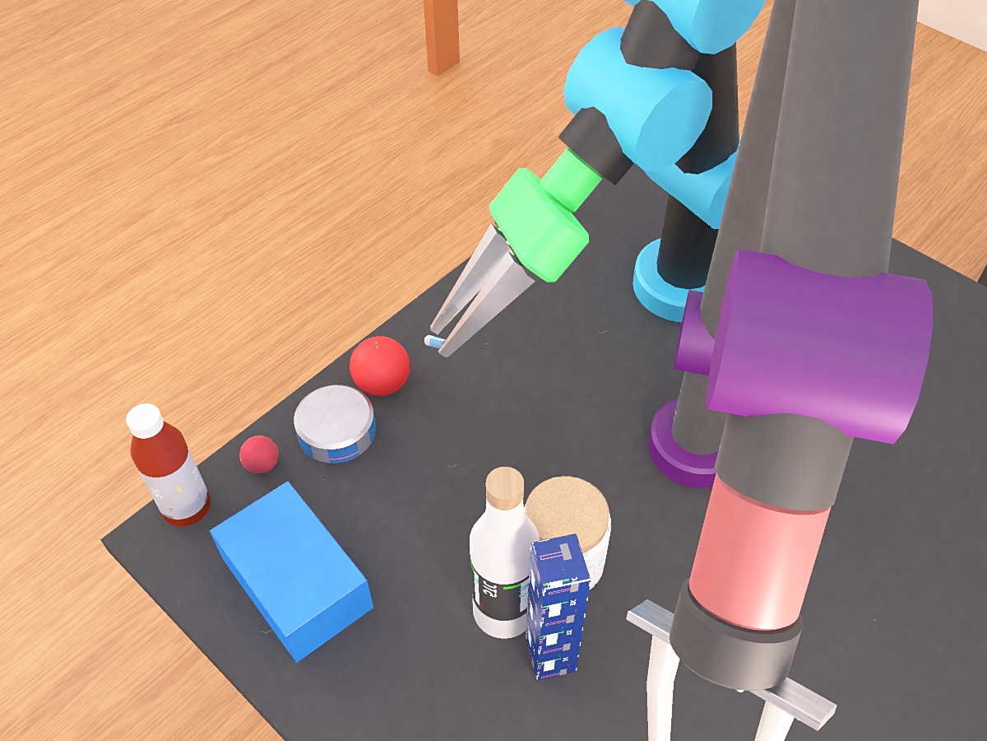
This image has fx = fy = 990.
* **depth reading for the box at pixel (556, 605):** 31.2 inches
* **the bottle at pixel (502, 556) camera range:** 32.4 inches
* **pixel (247, 84) compared to pixel (431, 352), nearer:** pixel (431, 352)
* **foreground pick, pixel (703, 242) vs pixel (57, 54):** pixel (703, 242)
* **the ball at pixel (258, 454) depth from viewpoint:** 40.4 inches
* **Euclidean pixel (662, 204)–the box at pixel (556, 605):** 26.8 inches
* **far object pixel (662, 204) vs pixel (396, 370):** pixel (662, 204)
